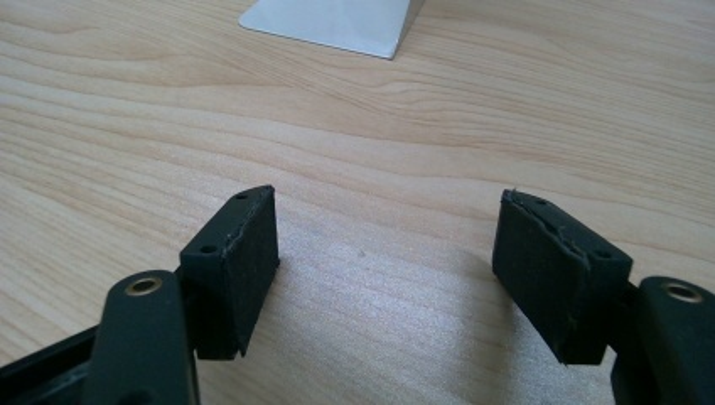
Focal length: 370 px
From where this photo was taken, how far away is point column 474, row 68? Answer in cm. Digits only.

17.3

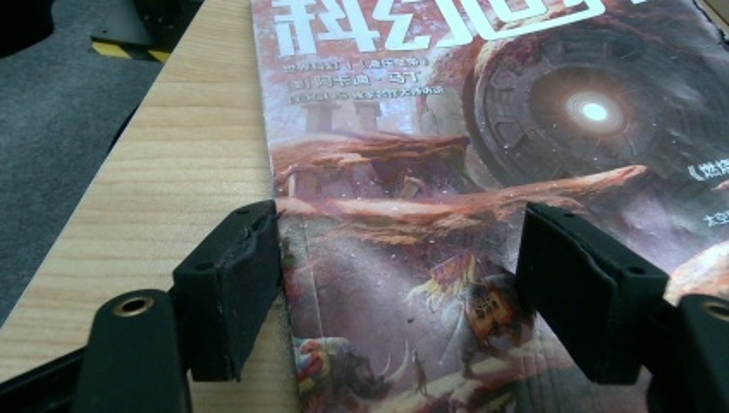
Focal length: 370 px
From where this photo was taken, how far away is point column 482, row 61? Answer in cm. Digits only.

15.8

